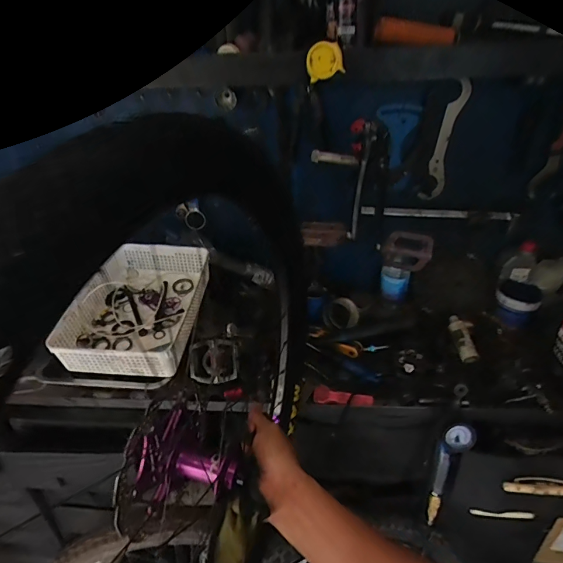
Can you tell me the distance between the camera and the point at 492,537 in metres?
1.046

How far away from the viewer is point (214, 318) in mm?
887

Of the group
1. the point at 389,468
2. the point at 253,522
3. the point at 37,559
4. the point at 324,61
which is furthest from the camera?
the point at 37,559

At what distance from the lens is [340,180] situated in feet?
3.132

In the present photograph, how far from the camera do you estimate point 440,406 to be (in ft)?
2.622

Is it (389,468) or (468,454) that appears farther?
(389,468)

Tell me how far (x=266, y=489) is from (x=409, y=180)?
78.9 cm

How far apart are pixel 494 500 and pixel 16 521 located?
120.8 centimetres

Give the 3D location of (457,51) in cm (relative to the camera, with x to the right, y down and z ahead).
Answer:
(37.0, -48.4, 84.8)

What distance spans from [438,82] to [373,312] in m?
0.549

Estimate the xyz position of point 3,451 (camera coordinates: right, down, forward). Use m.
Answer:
(-0.672, 0.411, 0.975)

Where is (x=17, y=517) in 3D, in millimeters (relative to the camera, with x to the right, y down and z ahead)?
(-729, 653, 1117)

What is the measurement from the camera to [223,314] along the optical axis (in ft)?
3.021

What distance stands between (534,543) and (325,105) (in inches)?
48.35

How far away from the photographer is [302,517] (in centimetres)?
41.9

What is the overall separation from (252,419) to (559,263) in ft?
3.239

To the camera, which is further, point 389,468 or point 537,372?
point 389,468

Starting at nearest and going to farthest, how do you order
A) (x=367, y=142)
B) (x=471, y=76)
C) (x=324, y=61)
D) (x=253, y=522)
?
(x=253, y=522), (x=324, y=61), (x=367, y=142), (x=471, y=76)

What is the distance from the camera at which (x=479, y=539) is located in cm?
104.9

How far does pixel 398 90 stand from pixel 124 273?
2.518 feet

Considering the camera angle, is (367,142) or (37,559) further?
(37,559)

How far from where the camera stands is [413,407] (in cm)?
79.9

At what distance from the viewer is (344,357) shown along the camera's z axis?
0.933 meters
